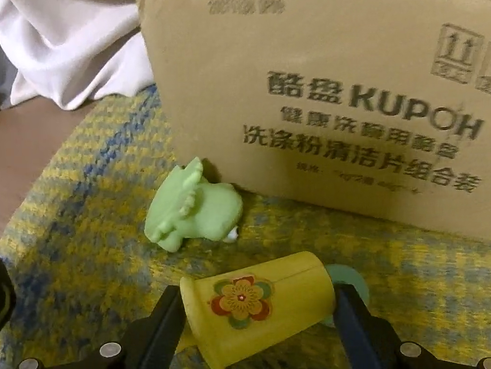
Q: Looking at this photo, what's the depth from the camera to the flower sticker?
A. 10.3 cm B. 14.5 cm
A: A.
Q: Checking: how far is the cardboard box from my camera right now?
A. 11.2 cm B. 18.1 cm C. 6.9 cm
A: A.
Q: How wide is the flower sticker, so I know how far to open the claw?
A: 2.1 cm
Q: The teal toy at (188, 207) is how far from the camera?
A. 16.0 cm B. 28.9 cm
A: A.
